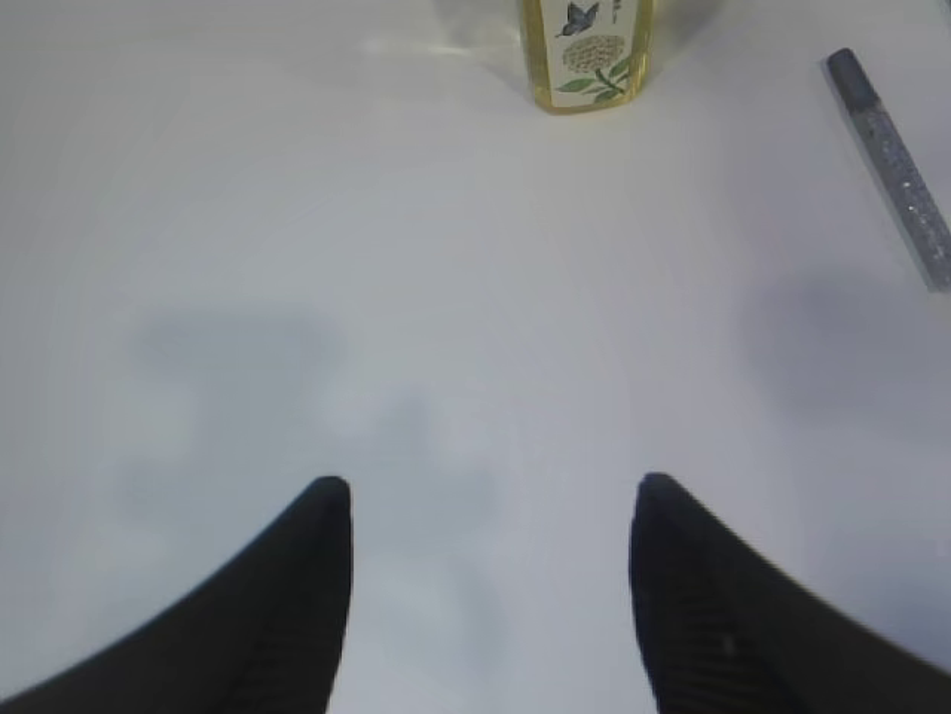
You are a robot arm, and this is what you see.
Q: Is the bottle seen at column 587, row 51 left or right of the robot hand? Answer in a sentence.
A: The lateral correction needed for the bottle seen at column 587, row 51 is to the right.
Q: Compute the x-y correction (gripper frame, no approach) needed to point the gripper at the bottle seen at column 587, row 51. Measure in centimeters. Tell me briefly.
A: Go 4.8 centimeters to the right and 7.2 centimeters up.
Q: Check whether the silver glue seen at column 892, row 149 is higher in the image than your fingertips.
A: Yes.
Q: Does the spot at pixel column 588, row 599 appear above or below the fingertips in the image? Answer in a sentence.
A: In the image, the spot at pixel column 588, row 599 is below the fingertips.
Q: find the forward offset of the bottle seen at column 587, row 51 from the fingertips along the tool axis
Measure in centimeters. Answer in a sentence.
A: Counting only the direction the gripper points, the bottle seen at column 587, row 51 is ahead of the jaw tips by 26.8 centimeters.
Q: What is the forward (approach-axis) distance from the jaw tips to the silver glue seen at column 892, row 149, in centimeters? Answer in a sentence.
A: Along the tool axis, the silver glue seen at column 892, row 149 sits beyond the tool tip by 25.8 centimeters.
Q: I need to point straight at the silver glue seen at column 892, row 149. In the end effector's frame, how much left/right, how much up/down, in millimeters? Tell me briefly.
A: Move 193 millimeters to the right and 28 millimeters up.
